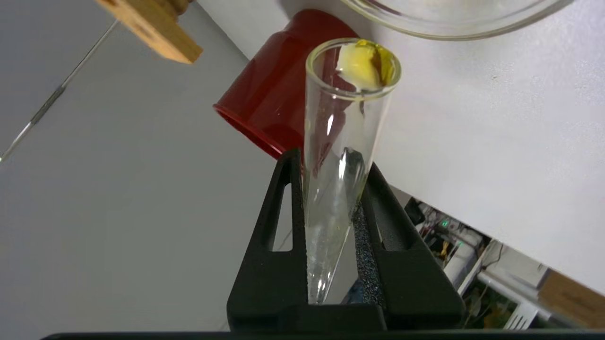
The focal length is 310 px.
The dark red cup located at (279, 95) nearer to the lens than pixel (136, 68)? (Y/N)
Y
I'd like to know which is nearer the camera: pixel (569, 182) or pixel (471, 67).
pixel (471, 67)
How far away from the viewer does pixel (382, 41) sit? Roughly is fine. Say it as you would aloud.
one hundred eighty-six millimetres
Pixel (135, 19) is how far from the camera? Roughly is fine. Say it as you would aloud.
one hundred eighteen millimetres
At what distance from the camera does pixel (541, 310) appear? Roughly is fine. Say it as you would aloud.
two thousand two hundred eighty-nine millimetres
